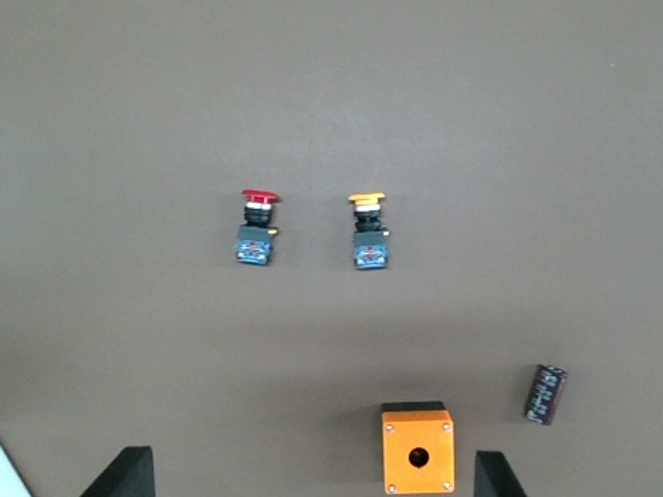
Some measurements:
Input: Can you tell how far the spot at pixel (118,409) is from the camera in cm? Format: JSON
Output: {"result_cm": 63.9}
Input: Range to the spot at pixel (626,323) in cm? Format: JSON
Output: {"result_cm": 60.0}
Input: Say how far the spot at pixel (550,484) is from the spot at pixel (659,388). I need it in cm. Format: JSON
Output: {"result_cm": 16.7}
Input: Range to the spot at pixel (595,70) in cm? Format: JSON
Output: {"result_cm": 58.7}
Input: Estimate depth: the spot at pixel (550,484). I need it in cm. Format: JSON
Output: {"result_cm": 61.5}
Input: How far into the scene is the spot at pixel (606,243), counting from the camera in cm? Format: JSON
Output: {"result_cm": 59.6}
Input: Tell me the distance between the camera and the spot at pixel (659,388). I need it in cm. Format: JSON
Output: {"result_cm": 60.2}
